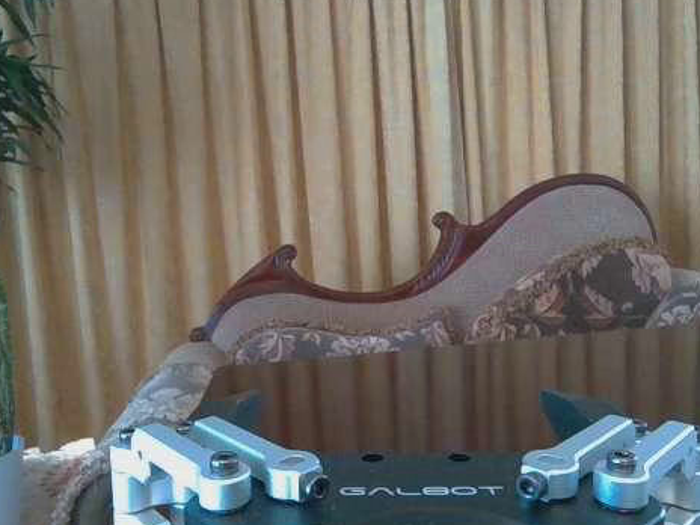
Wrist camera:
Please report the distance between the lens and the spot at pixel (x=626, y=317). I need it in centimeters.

Maybe 184.4 cm.

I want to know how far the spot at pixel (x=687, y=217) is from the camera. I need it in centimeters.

Its depth is about 274.5 cm.

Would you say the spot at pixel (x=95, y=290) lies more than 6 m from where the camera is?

no

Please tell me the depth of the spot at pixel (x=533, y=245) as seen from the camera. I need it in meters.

Somewhere near 2.075 m.

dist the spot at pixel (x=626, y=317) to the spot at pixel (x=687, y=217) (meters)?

Looks like 1.216 m.

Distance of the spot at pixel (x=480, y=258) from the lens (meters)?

Approximately 2.115 m.

